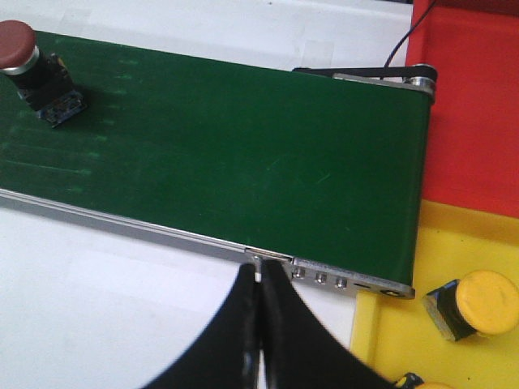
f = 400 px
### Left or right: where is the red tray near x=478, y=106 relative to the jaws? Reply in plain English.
That's right.

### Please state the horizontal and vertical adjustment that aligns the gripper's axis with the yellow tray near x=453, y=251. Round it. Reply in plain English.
It's 16 centimeters right and 10 centimeters down in the gripper's frame.

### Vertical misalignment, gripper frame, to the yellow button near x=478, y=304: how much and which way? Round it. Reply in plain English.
Move 8 centimeters down.

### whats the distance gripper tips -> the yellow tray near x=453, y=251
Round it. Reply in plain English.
27 centimeters away.

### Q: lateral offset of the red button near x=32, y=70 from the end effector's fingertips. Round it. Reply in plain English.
That's 15 centimeters left.

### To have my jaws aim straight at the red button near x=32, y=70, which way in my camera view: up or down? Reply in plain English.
The answer is up.

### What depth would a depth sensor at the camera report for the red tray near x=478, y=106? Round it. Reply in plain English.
I'd say 38 centimeters.

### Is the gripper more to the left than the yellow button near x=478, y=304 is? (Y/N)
Y

